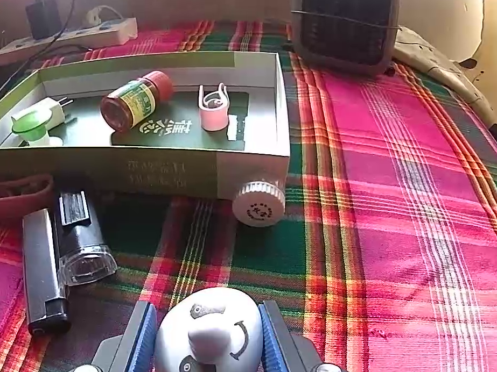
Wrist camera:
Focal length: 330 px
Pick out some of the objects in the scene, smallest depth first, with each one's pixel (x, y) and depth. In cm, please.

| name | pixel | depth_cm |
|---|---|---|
| white round cap | [257, 203] | 16.3 |
| small jar with red lid | [126, 106] | 22.6 |
| pink plastic clip | [214, 106] | 23.8 |

